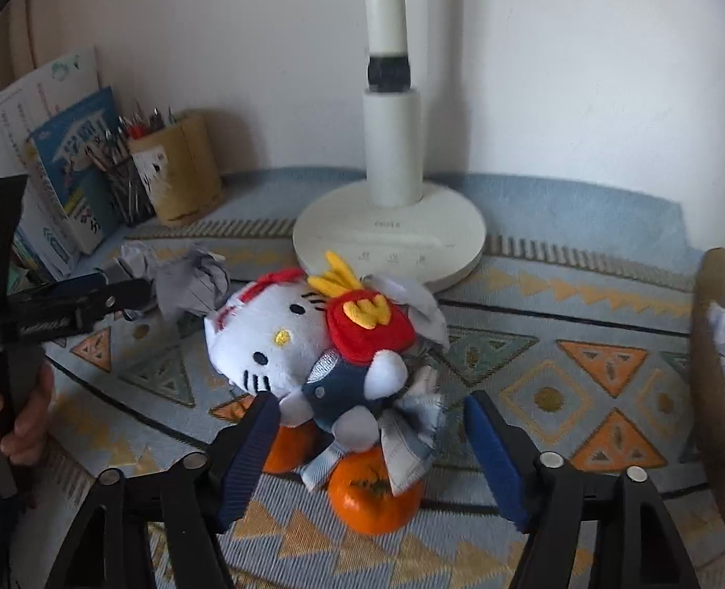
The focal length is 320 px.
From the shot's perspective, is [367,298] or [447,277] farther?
[447,277]

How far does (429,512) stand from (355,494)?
0.150 feet

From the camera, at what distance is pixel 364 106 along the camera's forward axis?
0.722 ft

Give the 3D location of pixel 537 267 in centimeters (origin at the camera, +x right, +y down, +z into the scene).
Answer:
(14.3, -2.4, 23.3)

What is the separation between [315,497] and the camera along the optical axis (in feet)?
0.438

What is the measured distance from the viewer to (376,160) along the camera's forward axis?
0.249m

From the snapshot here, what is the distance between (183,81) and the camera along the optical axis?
0.288 meters

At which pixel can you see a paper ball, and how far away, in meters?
[190, 282], 0.200 meters

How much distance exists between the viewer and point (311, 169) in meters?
0.352

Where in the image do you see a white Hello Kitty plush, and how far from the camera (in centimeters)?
[308, 355], 12.7 centimeters

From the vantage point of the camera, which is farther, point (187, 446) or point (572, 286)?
point (572, 286)

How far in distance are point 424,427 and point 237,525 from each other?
0.113 meters

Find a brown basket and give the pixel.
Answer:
(722, 411)

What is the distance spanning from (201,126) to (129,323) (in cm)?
22.9

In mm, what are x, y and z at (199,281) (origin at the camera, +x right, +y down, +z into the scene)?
(-114, -11, 202)

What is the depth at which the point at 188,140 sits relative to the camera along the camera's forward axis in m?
0.282

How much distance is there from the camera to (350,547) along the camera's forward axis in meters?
0.114

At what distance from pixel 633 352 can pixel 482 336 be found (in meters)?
0.123

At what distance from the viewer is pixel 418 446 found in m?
0.102

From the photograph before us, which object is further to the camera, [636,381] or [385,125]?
[385,125]
